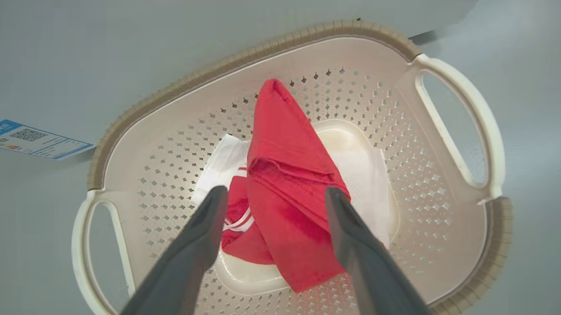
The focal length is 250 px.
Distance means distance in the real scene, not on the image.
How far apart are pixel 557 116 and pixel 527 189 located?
133 millimetres

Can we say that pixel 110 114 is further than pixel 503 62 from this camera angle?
No

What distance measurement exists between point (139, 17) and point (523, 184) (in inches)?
18.78

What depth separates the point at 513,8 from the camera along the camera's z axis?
0.38m

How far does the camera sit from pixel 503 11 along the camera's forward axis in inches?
14.98

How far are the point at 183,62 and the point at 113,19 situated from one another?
0.205 feet

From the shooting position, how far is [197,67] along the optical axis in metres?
0.23

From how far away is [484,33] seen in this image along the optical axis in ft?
1.21

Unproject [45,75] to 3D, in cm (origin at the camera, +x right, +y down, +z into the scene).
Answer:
(-17.8, -6.3, 18.3)

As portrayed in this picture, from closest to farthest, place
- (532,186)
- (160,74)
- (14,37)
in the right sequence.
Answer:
1. (14,37)
2. (160,74)
3. (532,186)

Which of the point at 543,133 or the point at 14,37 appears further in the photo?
the point at 543,133

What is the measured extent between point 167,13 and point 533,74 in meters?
0.51

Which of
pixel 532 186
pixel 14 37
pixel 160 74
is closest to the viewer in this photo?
pixel 14 37

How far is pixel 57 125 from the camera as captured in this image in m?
0.23

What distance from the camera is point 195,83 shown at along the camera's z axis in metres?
0.21

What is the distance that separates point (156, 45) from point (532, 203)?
48.3 centimetres

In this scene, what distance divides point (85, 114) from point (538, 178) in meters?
0.56

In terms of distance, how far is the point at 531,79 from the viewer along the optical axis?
1.180 feet

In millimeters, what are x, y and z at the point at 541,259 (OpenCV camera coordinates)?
(346, 135, 299)

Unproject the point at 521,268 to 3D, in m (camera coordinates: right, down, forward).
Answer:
(0.313, 0.143, 0.295)

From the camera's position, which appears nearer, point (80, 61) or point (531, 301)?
point (80, 61)

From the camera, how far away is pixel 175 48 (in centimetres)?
20.7

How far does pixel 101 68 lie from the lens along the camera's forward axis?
0.659 ft
